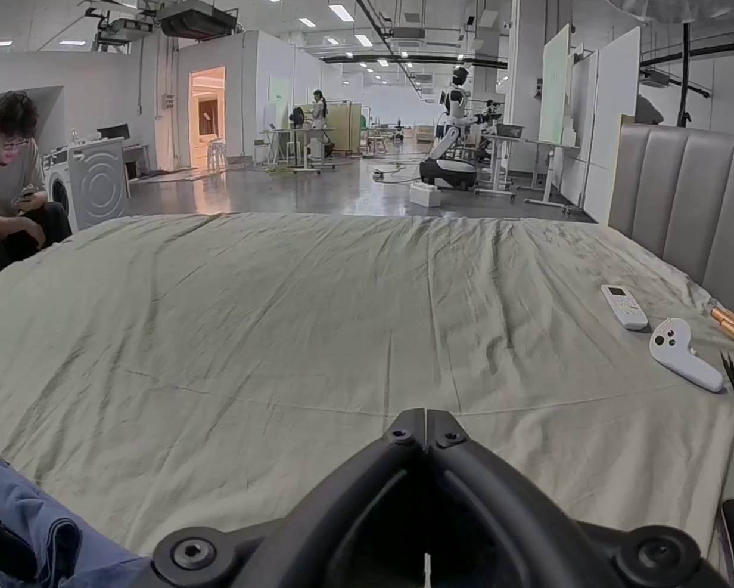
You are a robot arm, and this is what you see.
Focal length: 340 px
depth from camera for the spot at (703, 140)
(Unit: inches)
16.6

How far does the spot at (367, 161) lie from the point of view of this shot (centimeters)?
604.1

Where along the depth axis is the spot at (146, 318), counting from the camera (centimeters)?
49.0

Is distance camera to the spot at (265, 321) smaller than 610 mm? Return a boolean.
True

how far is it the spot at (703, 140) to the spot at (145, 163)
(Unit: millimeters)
8167

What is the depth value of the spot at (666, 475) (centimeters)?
20.0

